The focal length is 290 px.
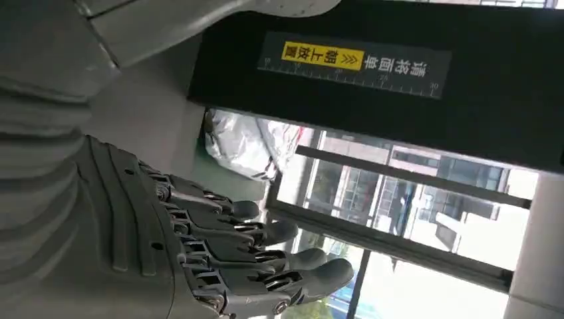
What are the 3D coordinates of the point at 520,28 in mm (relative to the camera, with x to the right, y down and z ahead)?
(212, -119, 254)

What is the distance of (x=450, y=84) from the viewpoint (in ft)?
0.89

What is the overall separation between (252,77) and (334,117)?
0.11 meters

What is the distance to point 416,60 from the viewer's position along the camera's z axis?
28.0 cm

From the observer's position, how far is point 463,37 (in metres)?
0.27

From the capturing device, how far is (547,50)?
249 mm

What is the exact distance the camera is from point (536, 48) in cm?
25.1

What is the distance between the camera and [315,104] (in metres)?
0.31

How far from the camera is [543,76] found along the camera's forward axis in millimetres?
249

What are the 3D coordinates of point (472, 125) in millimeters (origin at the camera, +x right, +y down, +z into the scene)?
(176, -33, 265)

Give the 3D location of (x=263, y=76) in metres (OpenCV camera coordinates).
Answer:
(-0.022, -0.098, 0.329)

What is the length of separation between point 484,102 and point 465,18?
0.268 feet

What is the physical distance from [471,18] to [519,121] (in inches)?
4.13

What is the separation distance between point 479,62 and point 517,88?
0.130ft

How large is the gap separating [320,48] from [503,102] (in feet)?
0.59

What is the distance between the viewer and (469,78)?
26.6cm

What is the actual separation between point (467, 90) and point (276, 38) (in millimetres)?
202

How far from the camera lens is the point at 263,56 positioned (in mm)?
330
